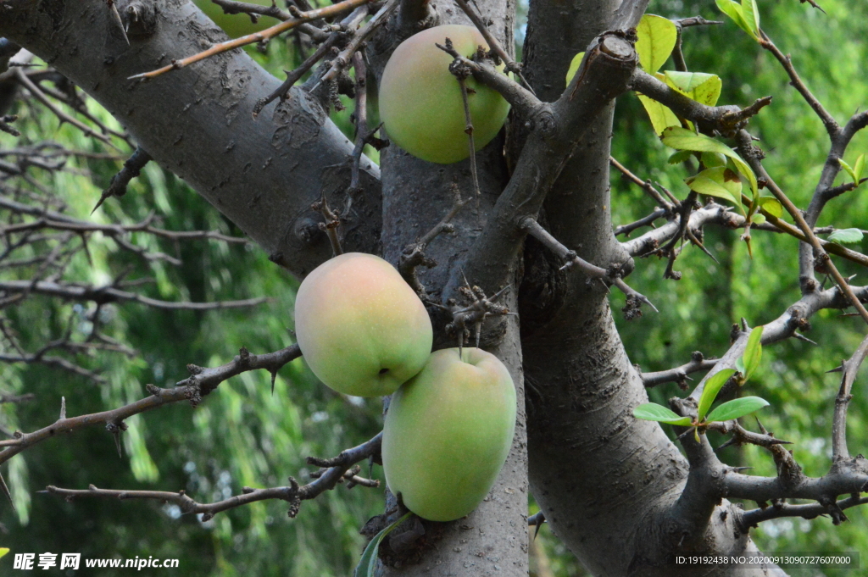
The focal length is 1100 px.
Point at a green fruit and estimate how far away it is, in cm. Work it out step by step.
Position in the image: (449, 433)
Edge pixels: (420, 516), (479, 350)
Size in the image = √((479 − 420)² + (516 − 350)²) = 176 px
True size ≈ 9.3 cm
Distance = focal length × true size ÷ size in the image = 1100 × 9.3 ÷ 176 = 58.1 cm
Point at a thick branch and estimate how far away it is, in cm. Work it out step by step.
Position in the image: (549, 152)
Edge pixels: (454, 287), (620, 39)
Size in the image = √((620 − 454)² + (287 − 39)²) = 298 px
True size ≈ 15.6 cm
Distance = focal length × true size ÷ size in the image = 1100 × 15.6 ÷ 298 = 57.6 cm
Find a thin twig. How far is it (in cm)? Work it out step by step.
Position in the image: (248, 493)
Edge pixels: (45, 491), (375, 482)
Size in the image = √((375 − 45)² + (491 − 482)²) = 330 px
True size ≈ 21.2 cm
Distance = focal length × true size ÷ size in the image = 1100 × 21.2 ÷ 330 = 70.7 cm
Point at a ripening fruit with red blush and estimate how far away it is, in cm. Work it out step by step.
Position in the image: (361, 325)
Edge pixels: (321, 264), (399, 385)
Size in the image = √((399 − 321)² + (385 − 264)²) = 144 px
True size ≈ 7.4 cm
Distance = focal length × true size ÷ size in the image = 1100 × 7.4 ÷ 144 = 56.5 cm
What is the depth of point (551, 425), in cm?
76.0
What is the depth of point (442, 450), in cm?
56.8
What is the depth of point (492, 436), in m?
0.575
